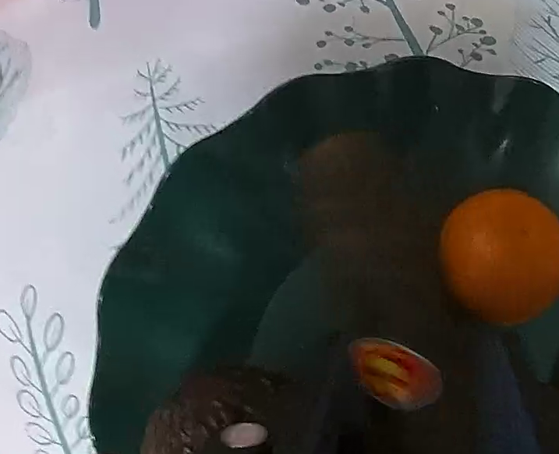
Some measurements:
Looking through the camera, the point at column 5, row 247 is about 19 centimetres away.
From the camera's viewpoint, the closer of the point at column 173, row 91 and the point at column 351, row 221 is the point at column 351, row 221.
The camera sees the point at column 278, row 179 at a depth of 17 centimetres.
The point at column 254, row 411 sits 12 centimetres from the camera.
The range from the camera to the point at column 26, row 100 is 20 centimetres.
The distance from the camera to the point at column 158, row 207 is 16 centimetres.
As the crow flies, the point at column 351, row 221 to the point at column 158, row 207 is 7 centimetres.
